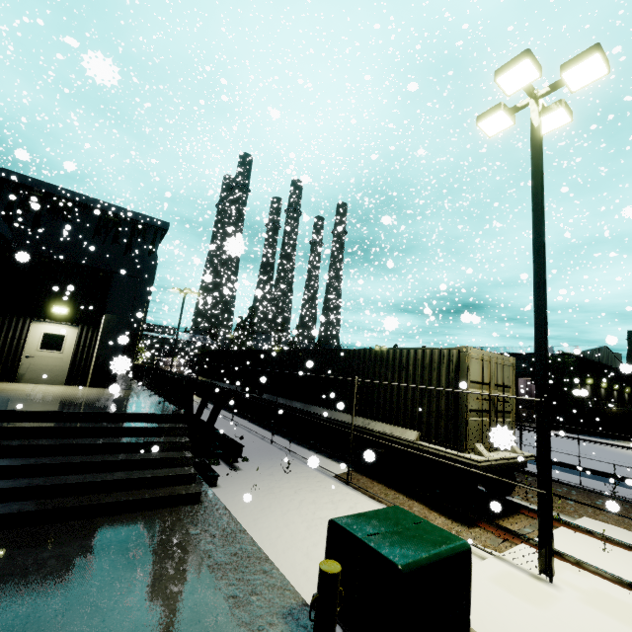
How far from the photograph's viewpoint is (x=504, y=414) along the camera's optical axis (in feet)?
29.0

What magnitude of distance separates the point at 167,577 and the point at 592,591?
22.0ft

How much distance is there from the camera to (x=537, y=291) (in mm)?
6402

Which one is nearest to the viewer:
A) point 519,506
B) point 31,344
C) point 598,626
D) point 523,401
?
point 598,626

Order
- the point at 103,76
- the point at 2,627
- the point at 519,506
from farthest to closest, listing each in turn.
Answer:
1. the point at 519,506
2. the point at 2,627
3. the point at 103,76

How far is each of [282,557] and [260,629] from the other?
1698 millimetres

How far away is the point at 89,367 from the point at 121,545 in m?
10.6

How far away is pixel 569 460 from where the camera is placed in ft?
54.4

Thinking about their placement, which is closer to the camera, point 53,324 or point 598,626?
point 598,626

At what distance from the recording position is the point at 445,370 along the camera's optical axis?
8641mm

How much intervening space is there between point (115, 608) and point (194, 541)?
5.50ft

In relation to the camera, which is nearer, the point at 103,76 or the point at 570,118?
the point at 103,76

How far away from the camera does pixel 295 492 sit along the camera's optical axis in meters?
8.43

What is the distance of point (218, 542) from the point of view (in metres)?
5.50

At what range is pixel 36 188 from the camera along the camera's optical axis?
24.7 meters

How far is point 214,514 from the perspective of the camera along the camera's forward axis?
21.3 ft

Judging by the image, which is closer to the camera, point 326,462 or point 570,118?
point 570,118

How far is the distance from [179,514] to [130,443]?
2.31 meters

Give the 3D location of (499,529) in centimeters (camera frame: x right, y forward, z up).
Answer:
(405, 698, -473)

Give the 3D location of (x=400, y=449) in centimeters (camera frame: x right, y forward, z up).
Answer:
(246, 920, -390)

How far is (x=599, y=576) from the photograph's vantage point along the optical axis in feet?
18.4

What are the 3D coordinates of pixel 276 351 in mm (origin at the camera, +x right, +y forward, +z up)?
(-2104, 17047, -1891)

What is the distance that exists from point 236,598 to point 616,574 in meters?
6.78
